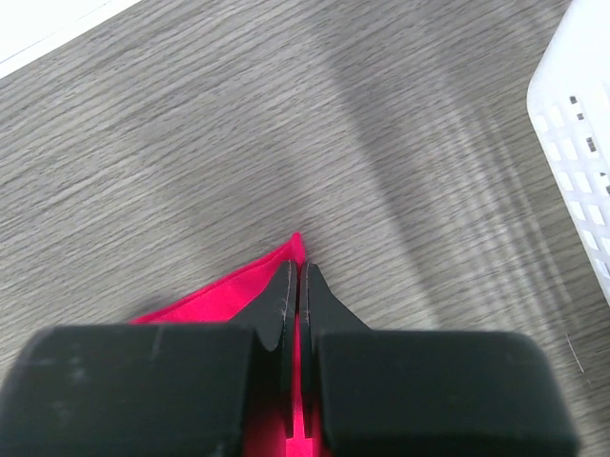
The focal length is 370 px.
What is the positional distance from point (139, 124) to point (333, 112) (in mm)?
81

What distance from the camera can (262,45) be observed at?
15.0cm

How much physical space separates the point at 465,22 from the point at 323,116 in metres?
0.065

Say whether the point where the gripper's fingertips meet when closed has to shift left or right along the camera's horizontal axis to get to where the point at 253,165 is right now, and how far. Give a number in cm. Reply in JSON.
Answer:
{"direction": "left", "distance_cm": 1.9}

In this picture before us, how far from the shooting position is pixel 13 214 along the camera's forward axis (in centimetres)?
16.3

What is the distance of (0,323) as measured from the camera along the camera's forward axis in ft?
0.546

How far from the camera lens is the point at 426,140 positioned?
0.146 meters

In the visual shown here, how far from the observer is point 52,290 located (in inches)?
6.43

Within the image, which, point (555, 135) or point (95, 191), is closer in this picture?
point (555, 135)

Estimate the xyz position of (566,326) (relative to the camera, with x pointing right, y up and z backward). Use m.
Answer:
(0.103, -0.039, -0.146)

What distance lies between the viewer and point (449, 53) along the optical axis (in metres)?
0.144

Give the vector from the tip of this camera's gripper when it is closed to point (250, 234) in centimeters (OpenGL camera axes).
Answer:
(-2.0, 1.5, -0.5)

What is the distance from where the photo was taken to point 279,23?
149 mm

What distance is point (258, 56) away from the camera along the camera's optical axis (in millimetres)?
150

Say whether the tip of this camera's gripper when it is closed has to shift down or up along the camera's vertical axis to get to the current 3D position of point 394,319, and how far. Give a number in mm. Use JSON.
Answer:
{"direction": "down", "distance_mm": 19}

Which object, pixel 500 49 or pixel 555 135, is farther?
pixel 500 49

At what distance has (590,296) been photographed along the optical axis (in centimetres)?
14.4

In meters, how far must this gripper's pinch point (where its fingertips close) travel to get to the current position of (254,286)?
0.020

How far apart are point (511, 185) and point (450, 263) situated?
38 mm

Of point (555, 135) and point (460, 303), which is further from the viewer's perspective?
point (460, 303)

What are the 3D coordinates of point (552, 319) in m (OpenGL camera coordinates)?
(0.097, -0.036, -0.146)

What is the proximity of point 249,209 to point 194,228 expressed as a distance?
0.081 ft

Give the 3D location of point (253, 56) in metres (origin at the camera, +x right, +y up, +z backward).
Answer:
(-0.022, 0.070, -0.151)

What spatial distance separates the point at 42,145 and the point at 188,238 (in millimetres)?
76

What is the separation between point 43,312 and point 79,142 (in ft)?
0.254
